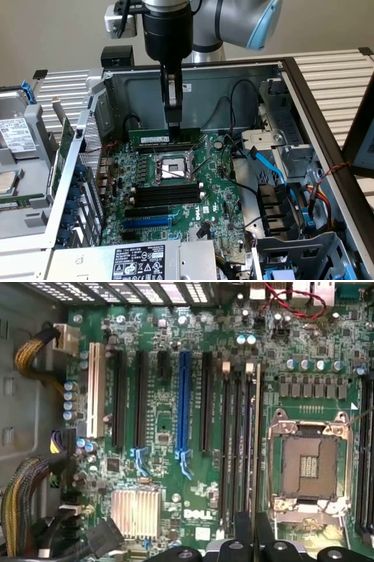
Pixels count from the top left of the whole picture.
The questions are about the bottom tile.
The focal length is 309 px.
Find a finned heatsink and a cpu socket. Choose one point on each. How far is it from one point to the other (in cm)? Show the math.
Finned heatsink: at (135, 513), depth: about 28.3 cm
Cpu socket: at (308, 466), depth: about 28.0 cm
Difference across the image: about 16.4 cm
Depth difference = 28.3 - 28.0 = 0.3 cm
Total distance = sqrt(difference across the image^2 + depth difference^2) = sqrt(16.4^2 + 0.3^2) = 16.4 cm
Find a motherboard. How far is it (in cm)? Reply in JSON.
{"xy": [158, 451], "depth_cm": 29.0}
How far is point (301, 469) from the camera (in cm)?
28.1
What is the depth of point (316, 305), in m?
0.25
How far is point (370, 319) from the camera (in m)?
0.28
